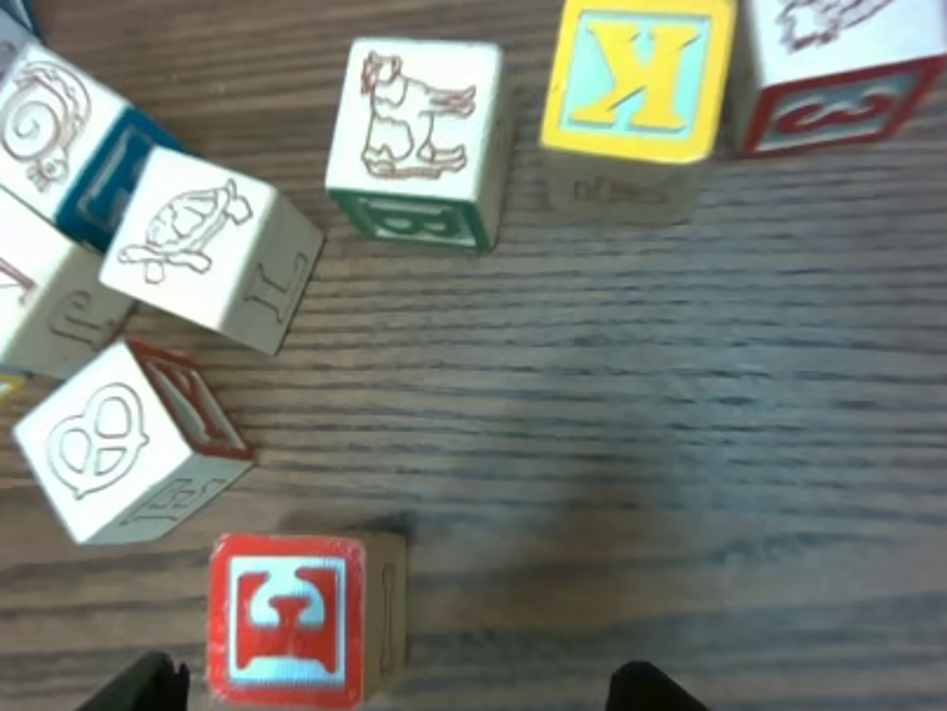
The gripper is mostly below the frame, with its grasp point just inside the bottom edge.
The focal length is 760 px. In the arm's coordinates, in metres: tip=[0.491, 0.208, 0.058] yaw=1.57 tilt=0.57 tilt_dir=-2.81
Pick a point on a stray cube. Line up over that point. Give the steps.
Stray cube: at (308, 630)
Going straight down, the gripper lands at: (480, 622)
Error right in the picture ≈ -0.027 m
Error up in the picture ≈ 0.002 m
Picture right, in the arm's axes = (cos(yaw), sin(yaw)) = (cos(1.57), sin(1.57)) = (0.001, 1.000)
Picture up, in the arm's axes = (-sin(yaw), cos(yaw)) = (-1.000, 0.001)
Move = error right · picture right + error up · picture up = -0.027 · (0.001, 1.000) + 0.002 · (-1.000, 0.001) = (-0.002, -0.027) m
Goal = tip + move = (0.491, 0.208) + (-0.002, -0.027) = (0.489, 0.181) m
Distance to move = √((-0.002)² + (-0.027)²) = 0.027 m
Already lined up (within 0.02 m)? 0.027 ≥ 0.02, so no
